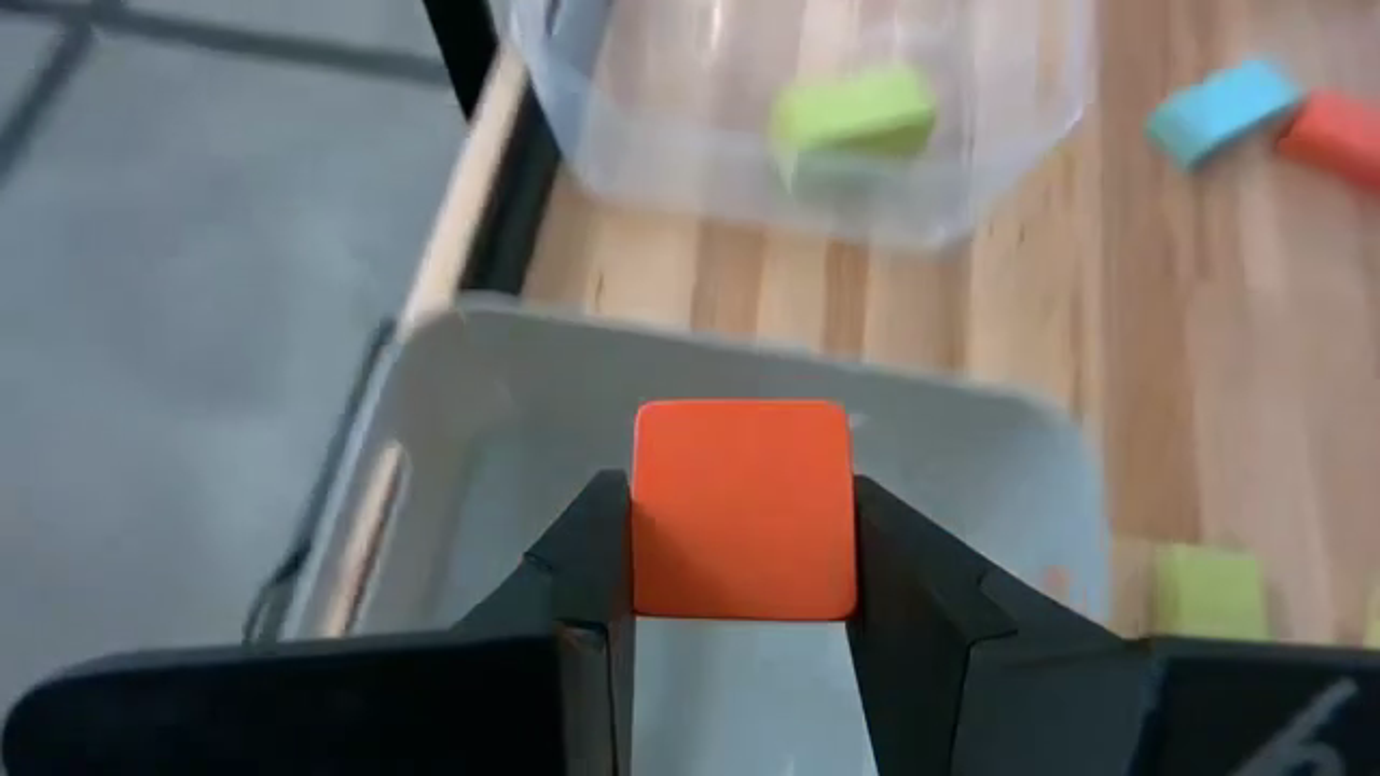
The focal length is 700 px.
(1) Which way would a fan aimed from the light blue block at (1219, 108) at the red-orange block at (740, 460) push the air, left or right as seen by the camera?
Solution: Left.
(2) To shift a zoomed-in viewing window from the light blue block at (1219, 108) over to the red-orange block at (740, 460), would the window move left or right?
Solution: Left.
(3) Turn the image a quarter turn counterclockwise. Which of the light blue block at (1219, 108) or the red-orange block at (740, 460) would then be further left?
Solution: The light blue block.
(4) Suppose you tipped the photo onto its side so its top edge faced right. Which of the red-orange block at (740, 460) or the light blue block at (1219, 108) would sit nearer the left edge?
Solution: The red-orange block.
